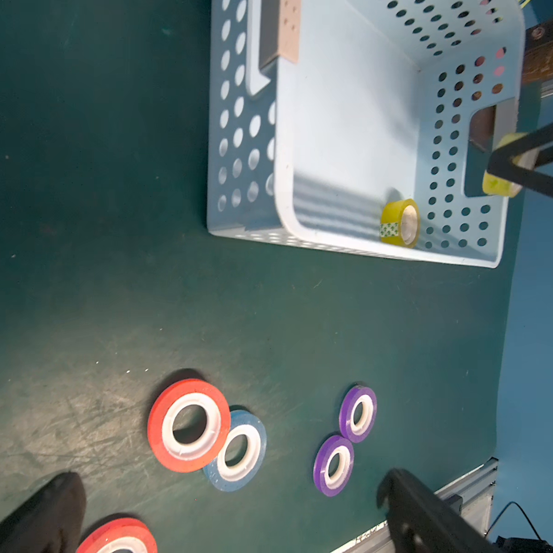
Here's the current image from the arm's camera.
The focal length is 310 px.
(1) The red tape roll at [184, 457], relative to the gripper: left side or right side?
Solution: Left.
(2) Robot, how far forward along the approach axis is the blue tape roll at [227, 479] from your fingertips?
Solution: 81mm.
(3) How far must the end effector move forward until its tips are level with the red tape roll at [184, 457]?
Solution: 69mm.
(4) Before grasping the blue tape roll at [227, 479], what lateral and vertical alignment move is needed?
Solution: Left by 6mm, then down by 127mm.
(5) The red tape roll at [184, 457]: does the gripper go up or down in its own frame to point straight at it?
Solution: Down.
